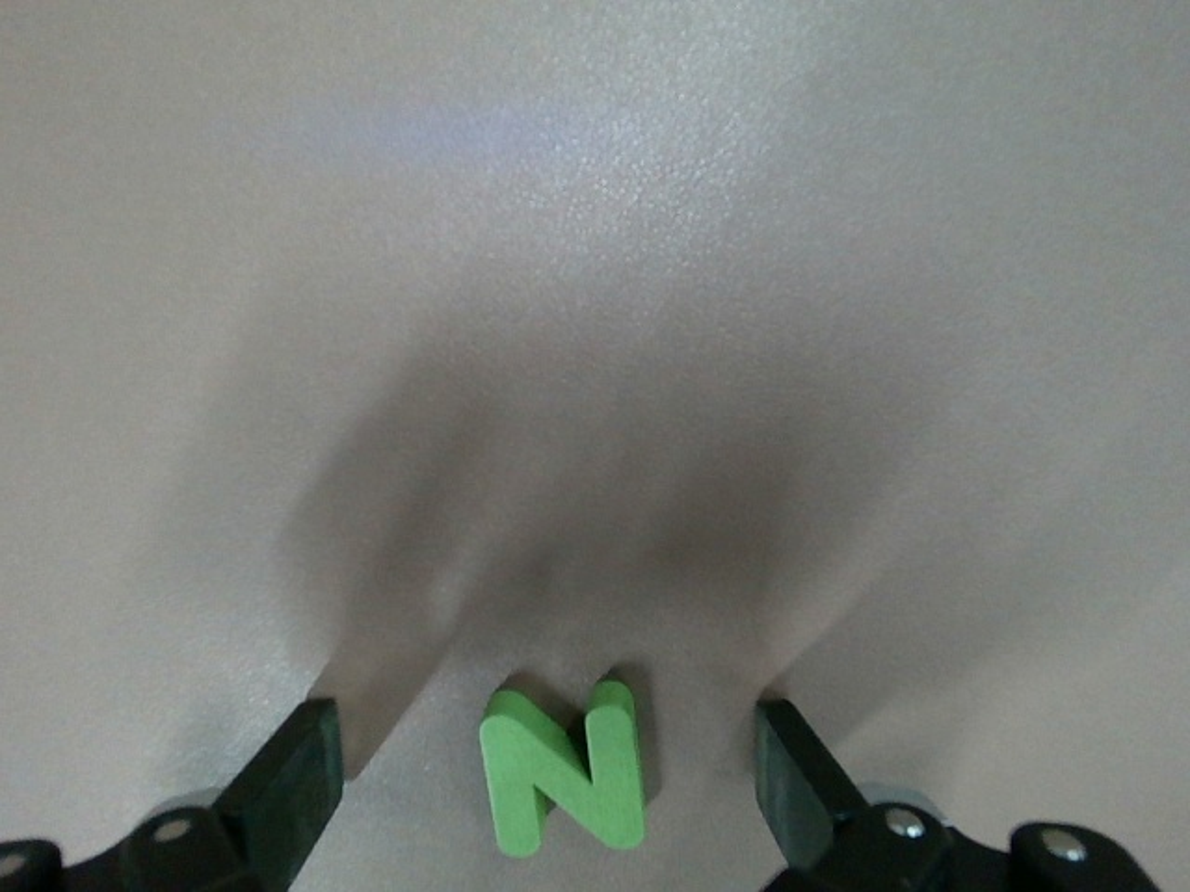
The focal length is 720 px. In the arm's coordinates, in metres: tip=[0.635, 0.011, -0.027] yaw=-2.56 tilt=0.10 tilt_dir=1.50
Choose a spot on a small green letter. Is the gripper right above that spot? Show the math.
Small green letter: pixel (534, 766)
Where the gripper would land: (551, 710)
Offset right in the picture: about 0.000 m
Offset up in the picture: about 0.006 m (measured in the arm's xy plane; from this camera angle, the point appears below the landing spot)
Picture right, in the arm's axes = (cos(yaw), sin(yaw)) = (cos(-2.56), sin(-2.56)) = (-0.836, -0.549)
Picture up, in the arm's axes = (-sin(yaw), cos(yaw)) = (0.549, -0.836)
Move = offset right * picture right + offset up * picture up = 0.000 * (-0.836, -0.549) + 0.006 * (0.549, -0.836) = (0.003, -0.005) m
Target = tip + move = (0.635, 0.011) + (0.003, -0.005) = (0.638, 0.006) m
Length of the move = sqrt(0.003^2 + (-0.005)^2) = 0.006 m
Lined up (within 0.02 m)? 0.006 < 0.02, so yes
